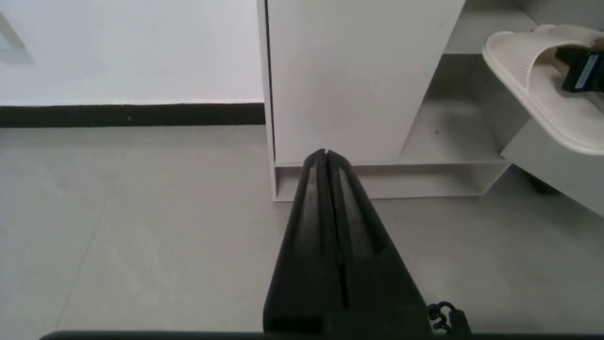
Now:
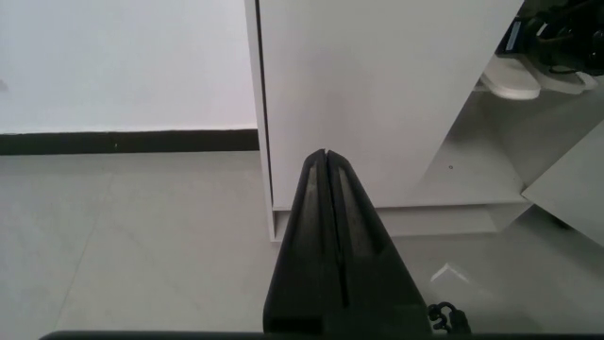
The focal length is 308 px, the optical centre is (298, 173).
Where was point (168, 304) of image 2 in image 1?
[182, 254]
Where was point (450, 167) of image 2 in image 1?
[436, 131]
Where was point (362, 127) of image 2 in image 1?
[355, 81]
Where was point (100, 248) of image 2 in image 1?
[118, 208]
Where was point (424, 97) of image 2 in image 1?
[406, 52]
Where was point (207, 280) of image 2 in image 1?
[216, 234]
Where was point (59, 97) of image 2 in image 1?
[80, 71]
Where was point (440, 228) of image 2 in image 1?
[428, 190]
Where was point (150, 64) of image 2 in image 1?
[164, 39]
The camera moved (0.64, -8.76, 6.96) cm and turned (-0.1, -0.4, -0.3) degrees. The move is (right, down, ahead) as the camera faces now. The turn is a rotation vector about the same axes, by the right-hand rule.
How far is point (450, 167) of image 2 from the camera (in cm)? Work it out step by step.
Same point in image 1: (436, 131)
Lens distortion: small
Corrected for the turn = (436, 131) rotated by (0.1, 0.4, 0.3) degrees = (439, 131)
Disparity in y = 131 − 167 = -36 px
Pixels from centre = 131 − 173 = -42 px
Depth = (focal length × move down − pixels from centre × move ahead) ÷ disparity = (308 × (-8.76) − (-42) × 6.96) ÷ (-36) = (-2698.08 − (-292.32)) ÷ (-36) = -2405.76 ÷ (-36) = 66.8 cm
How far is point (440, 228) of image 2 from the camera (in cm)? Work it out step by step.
Same point in image 1: (428, 190)
Lens distortion: small
Corrected for the turn = (428, 190) rotated by (0.1, 0.4, 0.3) degrees = (430, 190)
Disparity in y = 190 − 228 = -38 px
Pixels from centre = 190 − 173 = 17 px
Depth = (focal length × move down − pixels from centre × move ahead) ÷ disparity = (308 × (-8.76) − 17 × 6.96) ÷ (-38) = (-2698.08 − 118.32) ÷ (-38) = -2816.4 ÷ (-38) = 74.1 cm
